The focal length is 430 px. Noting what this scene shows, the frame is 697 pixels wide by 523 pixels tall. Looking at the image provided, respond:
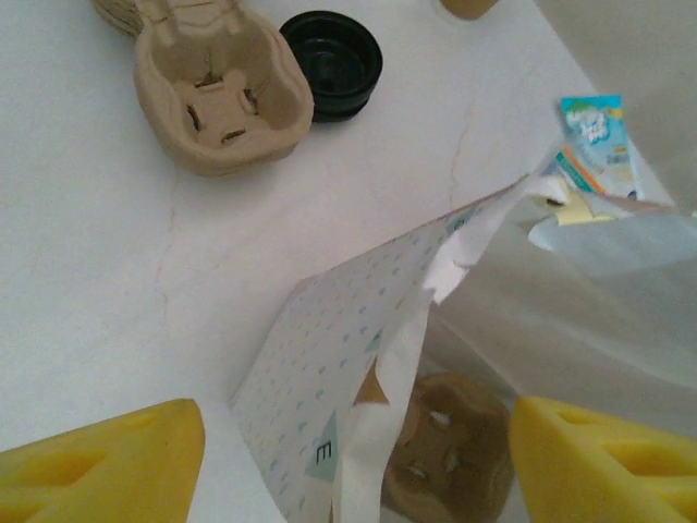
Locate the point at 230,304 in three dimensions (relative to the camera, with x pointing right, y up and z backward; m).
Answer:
(-0.090, -0.033, -0.326)

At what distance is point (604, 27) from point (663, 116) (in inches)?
5.50

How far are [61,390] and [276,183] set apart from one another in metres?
0.212

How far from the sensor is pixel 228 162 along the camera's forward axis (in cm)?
27.8

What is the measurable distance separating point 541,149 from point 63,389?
499 millimetres

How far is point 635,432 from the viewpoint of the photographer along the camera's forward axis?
0.238ft

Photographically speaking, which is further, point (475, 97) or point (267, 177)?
point (475, 97)

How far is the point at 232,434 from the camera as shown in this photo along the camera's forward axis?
0.308 metres

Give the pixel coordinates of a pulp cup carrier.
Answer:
[452,458]

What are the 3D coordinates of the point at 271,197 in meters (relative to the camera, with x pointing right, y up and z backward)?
(-0.064, 0.052, -0.355)

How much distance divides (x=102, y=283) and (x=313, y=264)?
15.5 centimetres

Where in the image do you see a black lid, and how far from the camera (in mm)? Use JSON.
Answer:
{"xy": [332, 63], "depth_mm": 370}

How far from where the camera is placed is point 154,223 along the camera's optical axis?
31.8cm

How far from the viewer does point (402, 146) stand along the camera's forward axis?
16.25 inches

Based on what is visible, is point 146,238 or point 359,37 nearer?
point 146,238

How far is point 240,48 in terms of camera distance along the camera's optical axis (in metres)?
0.310

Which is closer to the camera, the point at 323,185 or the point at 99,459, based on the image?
the point at 99,459

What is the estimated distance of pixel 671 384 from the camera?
0.174 m

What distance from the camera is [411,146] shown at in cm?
41.6

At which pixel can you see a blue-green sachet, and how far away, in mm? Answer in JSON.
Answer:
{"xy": [594, 136], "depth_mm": 495}
